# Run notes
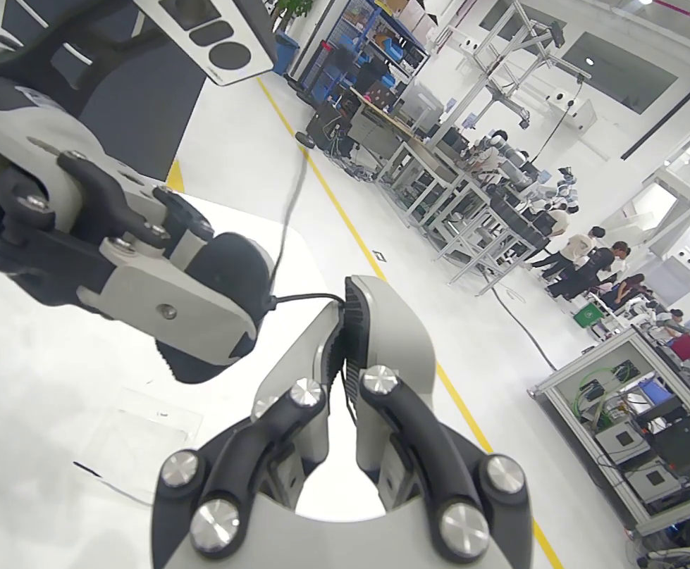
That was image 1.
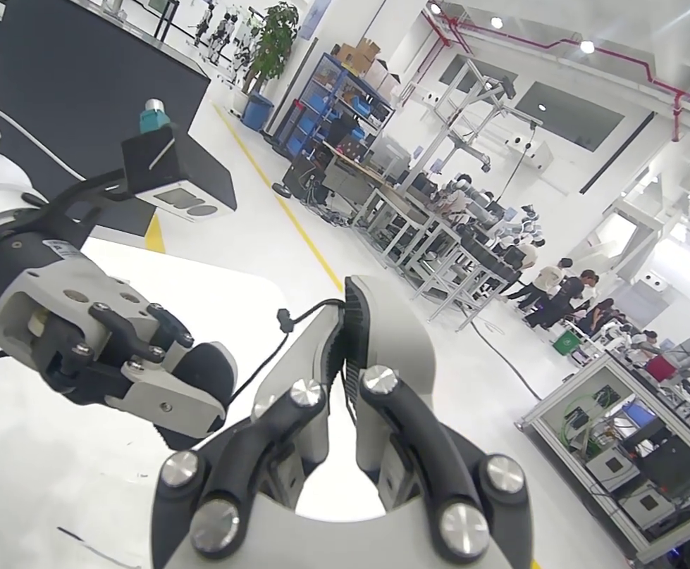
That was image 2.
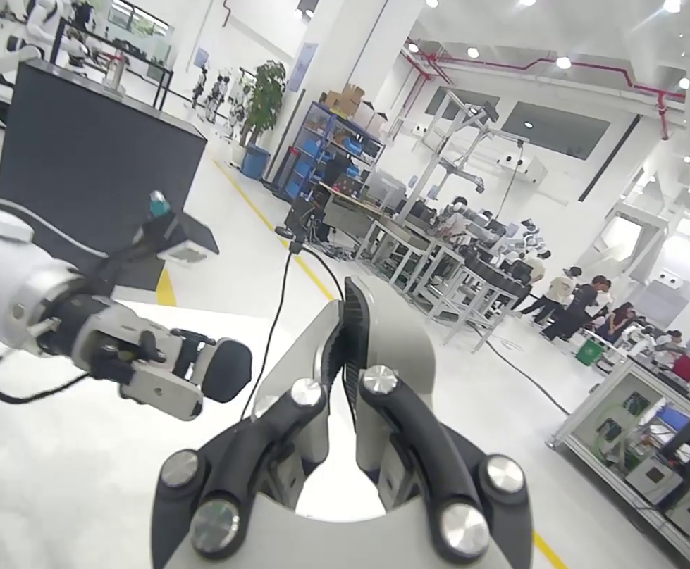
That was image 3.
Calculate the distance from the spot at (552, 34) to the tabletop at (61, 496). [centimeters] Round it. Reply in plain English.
A straight line from the spot at (552, 34) to the tabletop at (61, 496) would be 681 centimeters long.
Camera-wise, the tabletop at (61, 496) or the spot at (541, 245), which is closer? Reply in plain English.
Between the tabletop at (61, 496) and the spot at (541, 245), the one that comes first in depth is the tabletop at (61, 496).
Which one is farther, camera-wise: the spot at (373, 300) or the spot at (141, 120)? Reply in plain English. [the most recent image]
Of the pair the spot at (373, 300) and the spot at (141, 120), the one farther out is the spot at (141, 120).
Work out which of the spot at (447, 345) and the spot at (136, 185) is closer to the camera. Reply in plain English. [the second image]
Between the spot at (136, 185) and the spot at (447, 345), the nearer to the camera turns out to be the spot at (136, 185).
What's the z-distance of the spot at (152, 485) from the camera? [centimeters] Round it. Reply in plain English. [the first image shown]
The camera is separated from the spot at (152, 485) by 32 centimeters.
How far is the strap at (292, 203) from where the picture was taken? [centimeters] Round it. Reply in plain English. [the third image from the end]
The range from the camera to the strap at (292, 203) is 272 centimeters.
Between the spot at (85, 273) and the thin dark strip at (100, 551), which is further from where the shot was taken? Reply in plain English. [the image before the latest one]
Comparing the thin dark strip at (100, 551) with the spot at (85, 273), the object at greater depth is the thin dark strip at (100, 551).
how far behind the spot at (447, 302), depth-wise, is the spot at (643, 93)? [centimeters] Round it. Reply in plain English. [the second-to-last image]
Depth-wise, the spot at (643, 93) exceeds the spot at (447, 302) by 96 centimeters.
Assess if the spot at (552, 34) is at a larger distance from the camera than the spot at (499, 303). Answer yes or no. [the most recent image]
yes
